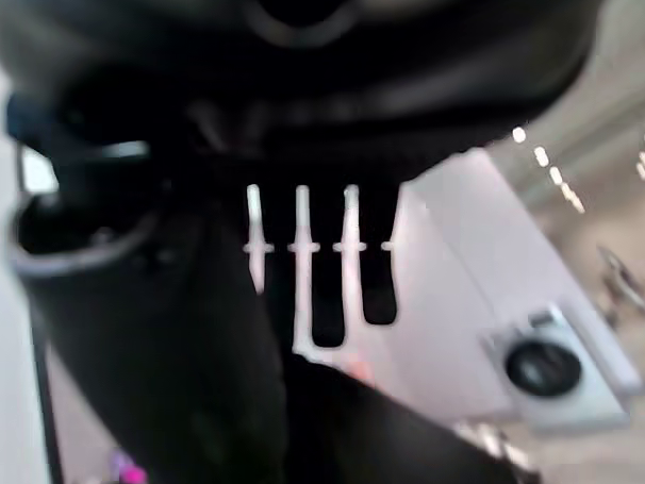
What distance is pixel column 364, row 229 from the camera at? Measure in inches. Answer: Close to 5.6 in.
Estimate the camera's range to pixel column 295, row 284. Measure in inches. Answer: Roughly 5.2 in.
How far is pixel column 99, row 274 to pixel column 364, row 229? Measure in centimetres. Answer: Estimated: 10.5 cm.
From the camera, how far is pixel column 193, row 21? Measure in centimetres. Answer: It's about 5.3 cm away.
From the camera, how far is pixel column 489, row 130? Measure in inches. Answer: Estimated at 2.5 in.
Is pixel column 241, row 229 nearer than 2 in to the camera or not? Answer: no
